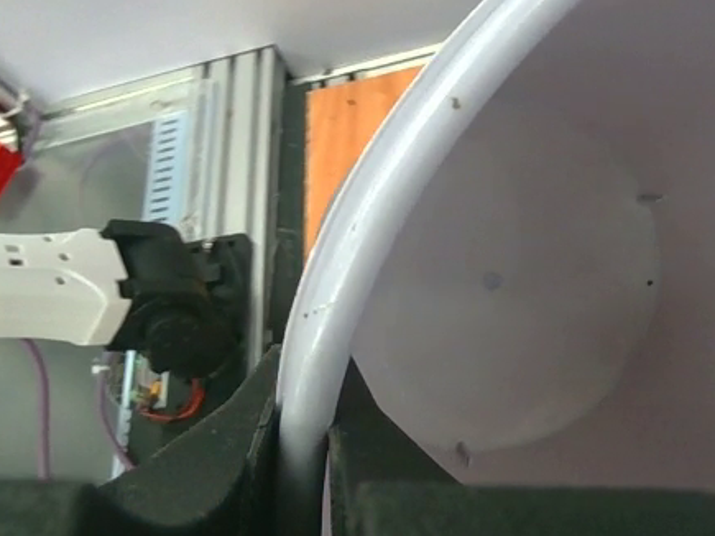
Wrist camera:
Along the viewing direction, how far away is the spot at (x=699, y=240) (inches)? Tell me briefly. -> In camera coordinates, the spot at (x=699, y=240) has a depth of 7.4 inches.
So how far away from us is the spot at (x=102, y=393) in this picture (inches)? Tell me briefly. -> Along the camera's viewing axis, the spot at (x=102, y=393) is 23.9 inches out.
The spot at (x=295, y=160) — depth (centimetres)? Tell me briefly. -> Looking through the camera, the spot at (x=295, y=160) is about 64.7 centimetres away.
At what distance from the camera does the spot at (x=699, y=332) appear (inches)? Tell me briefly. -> The distance from the camera to the spot at (x=699, y=332) is 7.7 inches.
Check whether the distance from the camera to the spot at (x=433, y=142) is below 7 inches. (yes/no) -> yes
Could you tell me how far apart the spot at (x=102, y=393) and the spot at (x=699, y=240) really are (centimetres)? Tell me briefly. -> The straight-line distance between the spot at (x=102, y=393) and the spot at (x=699, y=240) is 53.4 centimetres.
